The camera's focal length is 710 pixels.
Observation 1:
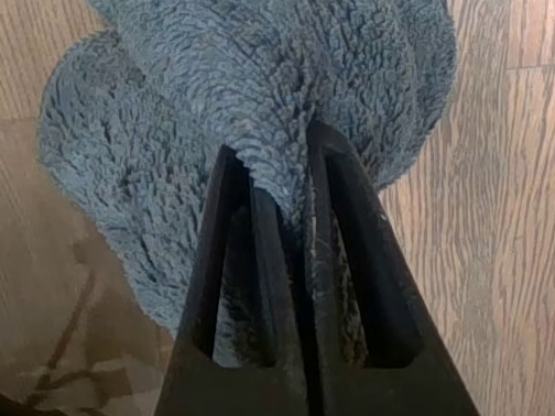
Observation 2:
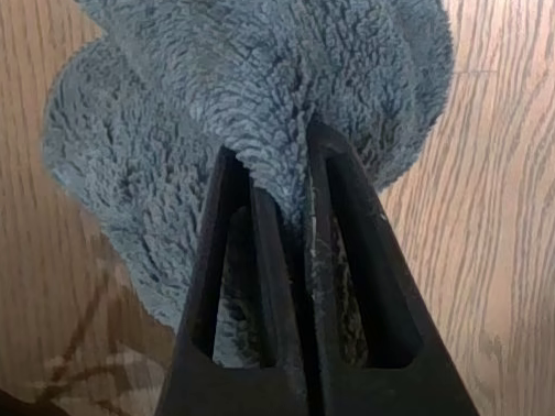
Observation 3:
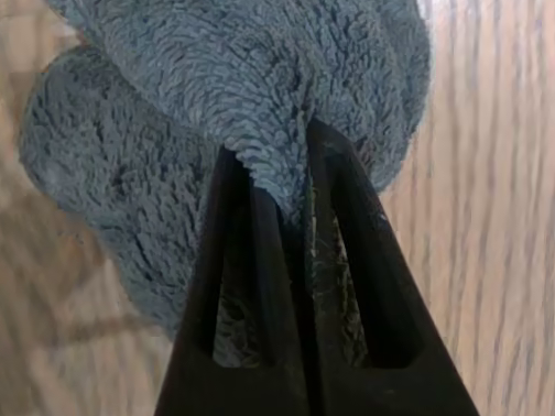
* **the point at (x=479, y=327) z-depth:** 282 millimeters
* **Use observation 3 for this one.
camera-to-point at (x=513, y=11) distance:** 243 millimeters
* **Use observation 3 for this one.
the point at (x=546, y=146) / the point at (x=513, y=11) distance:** 52 millimeters
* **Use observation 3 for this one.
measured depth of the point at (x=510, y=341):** 286 millimeters
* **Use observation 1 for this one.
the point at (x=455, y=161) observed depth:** 498 millimeters
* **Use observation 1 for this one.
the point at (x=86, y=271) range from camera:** 517 millimeters
